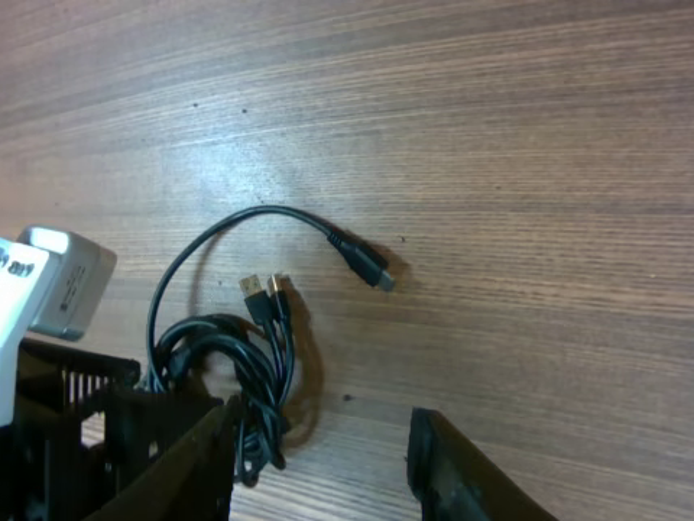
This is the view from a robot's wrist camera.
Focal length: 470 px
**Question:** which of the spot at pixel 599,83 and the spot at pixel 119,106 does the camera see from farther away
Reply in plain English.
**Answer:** Between the spot at pixel 599,83 and the spot at pixel 119,106, the one lying at greater depth is the spot at pixel 119,106.

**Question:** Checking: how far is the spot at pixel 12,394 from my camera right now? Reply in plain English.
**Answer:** The camera depth at the spot at pixel 12,394 is 18 cm.

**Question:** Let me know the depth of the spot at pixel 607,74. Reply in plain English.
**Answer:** Seen from the camera, the spot at pixel 607,74 lies at a depth of 25 cm.

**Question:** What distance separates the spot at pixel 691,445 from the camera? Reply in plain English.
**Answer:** The camera depth at the spot at pixel 691,445 is 24 cm.

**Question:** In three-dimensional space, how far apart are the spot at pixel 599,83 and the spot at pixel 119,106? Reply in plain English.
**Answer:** The actual distance between the spot at pixel 599,83 and the spot at pixel 119,106 is close to 34 cm.

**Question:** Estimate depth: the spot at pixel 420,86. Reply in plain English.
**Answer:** The distance between the lens and the spot at pixel 420,86 is 28 cm.

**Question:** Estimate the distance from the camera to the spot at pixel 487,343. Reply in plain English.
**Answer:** In camera coordinates, the spot at pixel 487,343 has a depth of 27 cm.

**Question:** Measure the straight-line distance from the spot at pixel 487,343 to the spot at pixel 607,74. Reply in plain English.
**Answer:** The real-world distance between the spot at pixel 487,343 and the spot at pixel 607,74 is approximately 16 cm.

